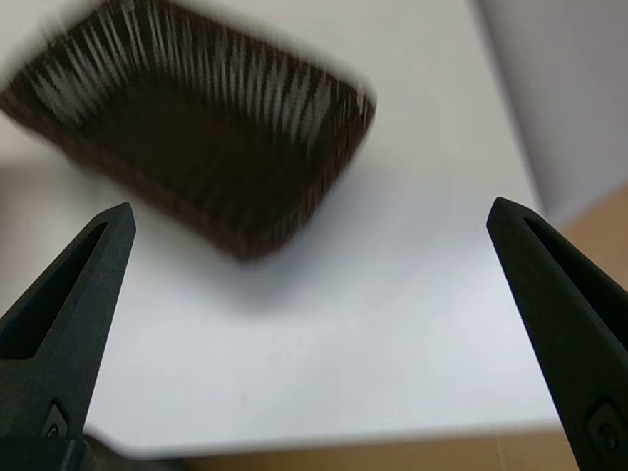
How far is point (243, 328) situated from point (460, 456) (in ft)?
0.679

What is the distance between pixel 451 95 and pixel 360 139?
0.207 meters

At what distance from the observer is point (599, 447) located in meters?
0.087

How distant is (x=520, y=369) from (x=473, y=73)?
1.118ft

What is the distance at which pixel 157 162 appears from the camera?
17.95 inches

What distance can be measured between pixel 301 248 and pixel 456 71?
29.7cm

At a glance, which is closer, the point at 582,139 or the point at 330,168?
the point at 330,168

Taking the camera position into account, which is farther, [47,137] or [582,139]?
[582,139]

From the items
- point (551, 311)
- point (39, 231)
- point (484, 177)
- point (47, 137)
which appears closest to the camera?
point (551, 311)

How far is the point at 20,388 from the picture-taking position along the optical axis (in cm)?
6.6

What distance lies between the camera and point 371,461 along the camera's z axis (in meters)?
0.372

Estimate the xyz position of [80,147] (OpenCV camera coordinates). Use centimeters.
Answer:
(-19.6, -7.4, 36.6)

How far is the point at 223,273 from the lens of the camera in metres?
0.431

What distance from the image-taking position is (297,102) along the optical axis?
45.0cm

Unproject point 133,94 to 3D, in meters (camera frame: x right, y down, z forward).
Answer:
(-0.201, -0.157, 0.491)

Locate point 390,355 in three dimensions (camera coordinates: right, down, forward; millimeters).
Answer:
(67, 106, 416)

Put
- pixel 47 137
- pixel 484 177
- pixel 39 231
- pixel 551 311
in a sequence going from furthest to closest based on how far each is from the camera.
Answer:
pixel 484 177 > pixel 39 231 > pixel 47 137 > pixel 551 311

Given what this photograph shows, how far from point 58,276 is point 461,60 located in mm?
576

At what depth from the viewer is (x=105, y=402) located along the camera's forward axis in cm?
37.3

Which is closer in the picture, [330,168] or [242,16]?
[330,168]

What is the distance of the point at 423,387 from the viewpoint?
1.336 feet

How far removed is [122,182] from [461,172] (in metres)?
0.343

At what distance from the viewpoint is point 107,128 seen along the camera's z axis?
468mm
